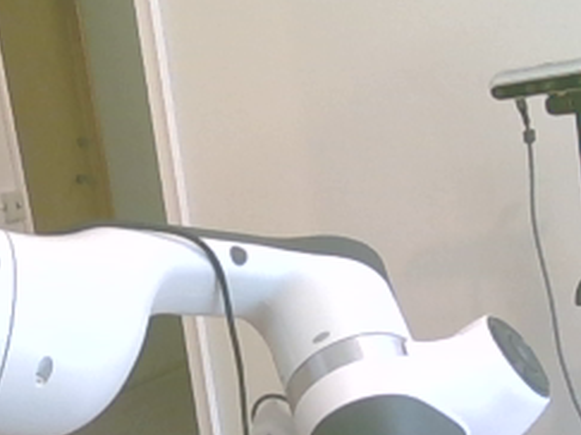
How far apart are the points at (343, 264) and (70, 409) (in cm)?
24.8
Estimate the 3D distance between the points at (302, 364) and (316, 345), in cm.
1.6
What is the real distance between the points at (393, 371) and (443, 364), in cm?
3.8
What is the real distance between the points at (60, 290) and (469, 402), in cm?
28.5
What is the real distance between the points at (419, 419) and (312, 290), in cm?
11.4
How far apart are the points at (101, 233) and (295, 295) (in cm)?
15.8
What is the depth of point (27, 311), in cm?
44.7
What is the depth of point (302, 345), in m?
0.619
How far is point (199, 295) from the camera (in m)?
0.613
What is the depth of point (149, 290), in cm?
51.7
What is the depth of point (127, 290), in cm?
49.4
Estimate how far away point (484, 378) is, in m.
0.610
